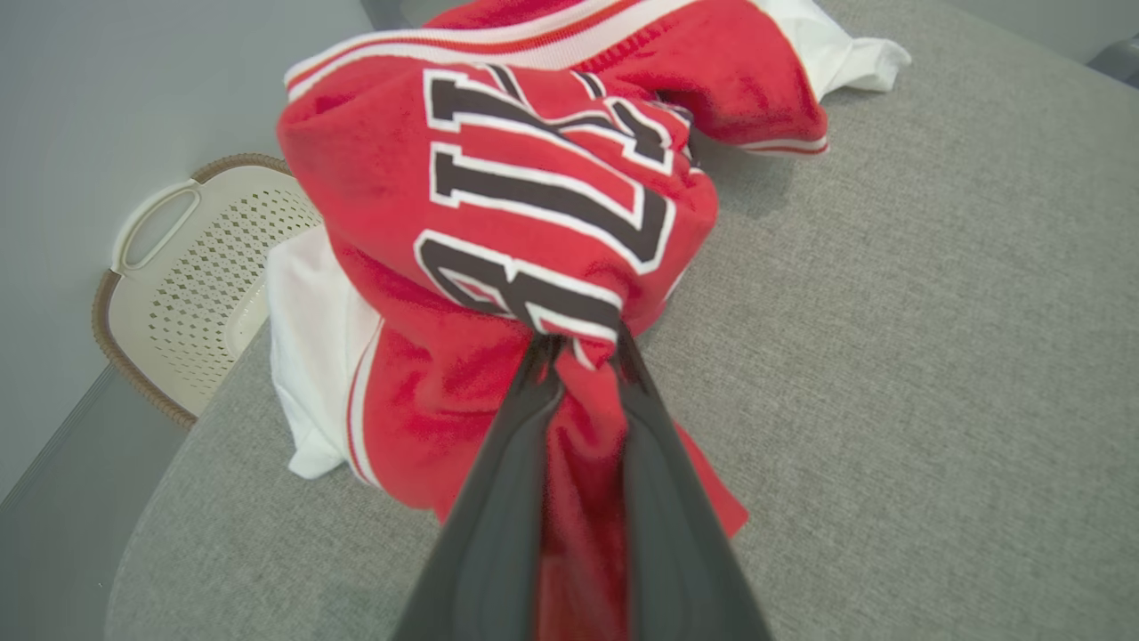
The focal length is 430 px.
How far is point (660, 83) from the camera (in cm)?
12.2
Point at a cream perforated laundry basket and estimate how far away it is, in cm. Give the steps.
Location: (190, 284)
Edge pixels: (123, 375), (273, 156)
Size in the image = sqrt((273 - 123)^2 + (375 - 156)^2) = 265 px
Physical size ≈ 27.1 cm
Distance from the camera = focal length * physical size / size in the image = 430 * 27.1 / 265 = 44.0 cm
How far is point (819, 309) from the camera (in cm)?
16.0
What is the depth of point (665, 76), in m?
0.121
